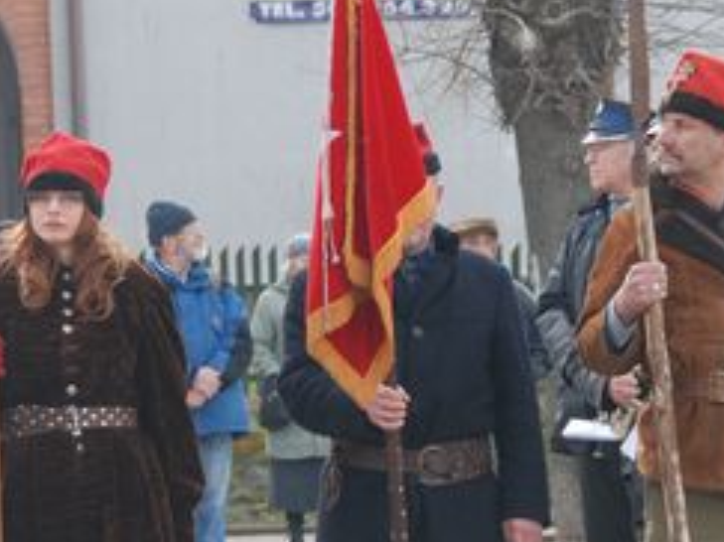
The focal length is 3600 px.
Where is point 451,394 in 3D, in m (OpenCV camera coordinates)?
(0.23, 0.32, 9.28)

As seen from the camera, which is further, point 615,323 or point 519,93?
point 519,93

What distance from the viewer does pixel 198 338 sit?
57.7ft

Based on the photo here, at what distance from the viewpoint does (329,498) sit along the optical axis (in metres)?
9.35

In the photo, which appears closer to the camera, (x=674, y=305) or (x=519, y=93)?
(x=674, y=305)

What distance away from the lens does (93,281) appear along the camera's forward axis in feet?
30.4

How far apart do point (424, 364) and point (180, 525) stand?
76cm

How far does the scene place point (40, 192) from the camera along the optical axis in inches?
365

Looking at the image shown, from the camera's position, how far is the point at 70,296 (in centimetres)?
926

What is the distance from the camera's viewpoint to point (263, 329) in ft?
66.5

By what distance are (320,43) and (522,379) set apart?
2533 centimetres

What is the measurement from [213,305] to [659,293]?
29.4ft

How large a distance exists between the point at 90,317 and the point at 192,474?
499 mm

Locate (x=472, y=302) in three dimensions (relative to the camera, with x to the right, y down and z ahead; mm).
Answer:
(288, 82, 9396)

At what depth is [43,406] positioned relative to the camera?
9238 millimetres

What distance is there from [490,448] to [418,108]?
2331 centimetres

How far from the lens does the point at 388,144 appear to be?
9.29 m

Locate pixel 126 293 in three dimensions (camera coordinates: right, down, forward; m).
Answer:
(-0.61, 0.06, 9.32)

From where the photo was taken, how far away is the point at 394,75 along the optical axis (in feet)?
30.7

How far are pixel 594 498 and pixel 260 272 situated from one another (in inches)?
621
